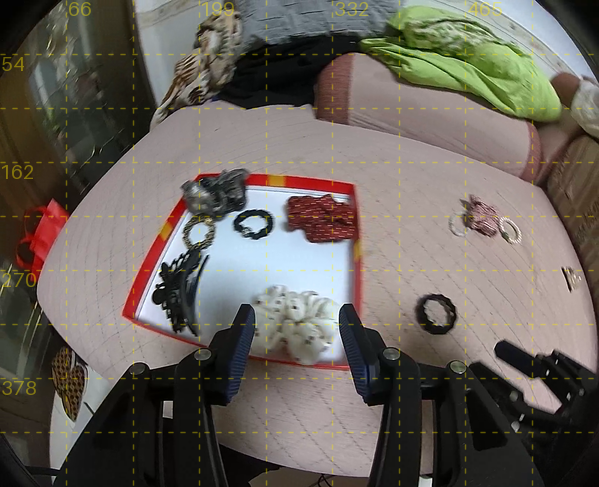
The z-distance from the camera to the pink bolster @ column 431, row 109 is 46.8 cm.
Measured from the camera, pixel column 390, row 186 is 38.6 cm away.
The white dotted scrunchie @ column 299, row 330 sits 19.0 cm from the camera.
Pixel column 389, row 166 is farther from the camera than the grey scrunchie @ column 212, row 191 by 12.3 cm.
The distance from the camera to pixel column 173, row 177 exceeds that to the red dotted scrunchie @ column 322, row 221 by 11.5 cm.
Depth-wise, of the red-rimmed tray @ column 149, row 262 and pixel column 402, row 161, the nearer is the red-rimmed tray @ column 149, row 262.
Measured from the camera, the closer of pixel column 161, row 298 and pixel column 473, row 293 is pixel column 161, row 298.
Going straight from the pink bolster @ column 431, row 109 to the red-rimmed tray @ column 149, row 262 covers 72.5 cm.
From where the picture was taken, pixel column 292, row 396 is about 19.4 cm away.
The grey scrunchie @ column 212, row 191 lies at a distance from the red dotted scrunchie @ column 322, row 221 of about 15.9 cm.
